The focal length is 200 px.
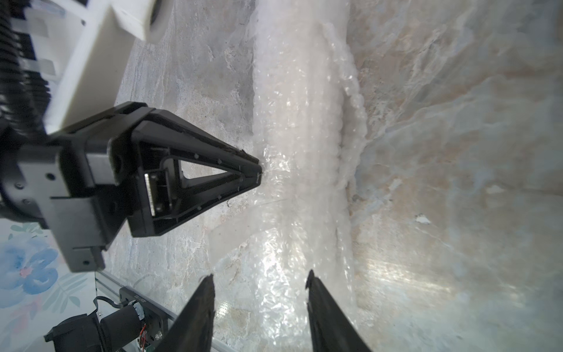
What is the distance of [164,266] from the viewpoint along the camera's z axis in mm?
368

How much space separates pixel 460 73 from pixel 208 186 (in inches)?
7.55

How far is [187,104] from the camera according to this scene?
1.021ft

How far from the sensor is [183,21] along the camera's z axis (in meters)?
0.310

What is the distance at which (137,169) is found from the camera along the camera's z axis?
10.9 centimetres

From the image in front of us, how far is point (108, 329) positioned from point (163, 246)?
178mm

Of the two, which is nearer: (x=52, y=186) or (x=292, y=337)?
(x=52, y=186)

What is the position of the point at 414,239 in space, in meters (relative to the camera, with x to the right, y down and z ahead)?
(0.113, 0.046, 0.154)

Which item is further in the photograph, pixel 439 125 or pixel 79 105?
pixel 439 125

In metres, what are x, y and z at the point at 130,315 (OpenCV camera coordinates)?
(-0.280, 0.259, 0.394)

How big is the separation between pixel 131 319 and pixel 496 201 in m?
0.557

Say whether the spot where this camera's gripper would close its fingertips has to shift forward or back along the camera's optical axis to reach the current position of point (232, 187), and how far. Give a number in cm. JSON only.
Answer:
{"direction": "forward", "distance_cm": 4.8}

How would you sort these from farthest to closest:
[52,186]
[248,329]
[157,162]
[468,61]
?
1. [248,329]
2. [468,61]
3. [157,162]
4. [52,186]

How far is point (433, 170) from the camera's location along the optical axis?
146 millimetres

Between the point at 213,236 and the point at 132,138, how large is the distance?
0.210 m

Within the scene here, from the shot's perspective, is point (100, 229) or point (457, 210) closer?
point (100, 229)

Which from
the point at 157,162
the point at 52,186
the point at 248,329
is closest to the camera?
the point at 52,186

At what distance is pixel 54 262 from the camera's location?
1.820 feet

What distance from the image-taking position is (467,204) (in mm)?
136

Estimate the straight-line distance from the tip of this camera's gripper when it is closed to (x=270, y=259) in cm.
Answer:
5.4

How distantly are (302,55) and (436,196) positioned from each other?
5.41 inches

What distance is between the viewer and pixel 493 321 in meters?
0.132

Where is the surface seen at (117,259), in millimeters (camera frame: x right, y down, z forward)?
(-389, 196, 500)

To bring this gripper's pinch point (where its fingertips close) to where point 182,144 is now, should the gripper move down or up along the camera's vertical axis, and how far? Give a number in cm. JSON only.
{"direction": "up", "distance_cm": 6.8}

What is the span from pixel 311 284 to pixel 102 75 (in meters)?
0.143

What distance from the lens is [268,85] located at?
5.81 inches

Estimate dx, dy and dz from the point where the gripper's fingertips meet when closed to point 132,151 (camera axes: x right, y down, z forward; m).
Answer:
(-0.074, -0.063, 0.009)
